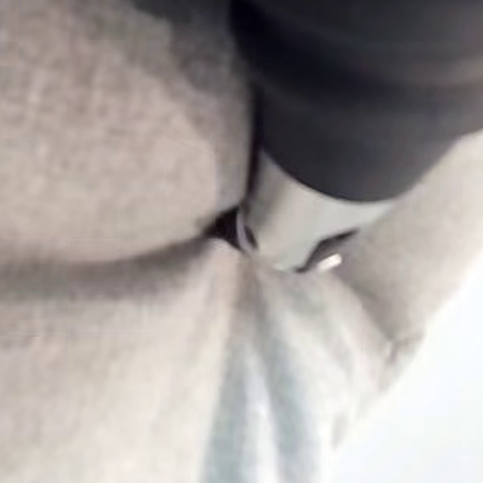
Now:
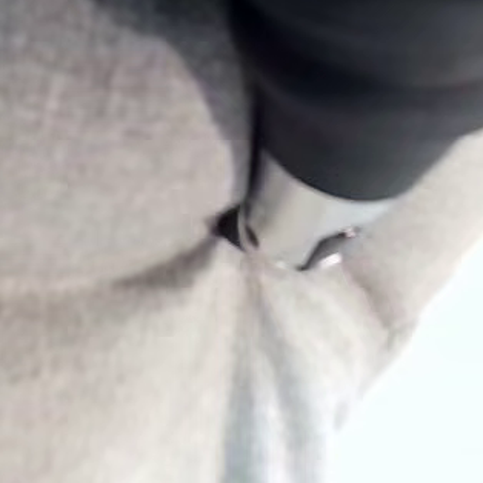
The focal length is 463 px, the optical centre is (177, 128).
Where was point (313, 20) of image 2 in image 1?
on the gripper
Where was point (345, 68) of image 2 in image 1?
on the gripper
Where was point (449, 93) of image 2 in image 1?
on the gripper
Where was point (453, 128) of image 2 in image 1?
on the gripper
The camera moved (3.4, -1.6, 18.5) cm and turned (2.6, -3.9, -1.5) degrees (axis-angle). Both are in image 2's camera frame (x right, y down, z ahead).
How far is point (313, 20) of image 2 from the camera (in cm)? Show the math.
Same point in image 1: it moves with the camera, so can't triangulate
Depth by eye ~ 5.8 cm
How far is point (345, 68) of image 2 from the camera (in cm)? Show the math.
Same point in image 1: it moves with the camera, so can't triangulate
Depth by eye ~ 6.3 cm
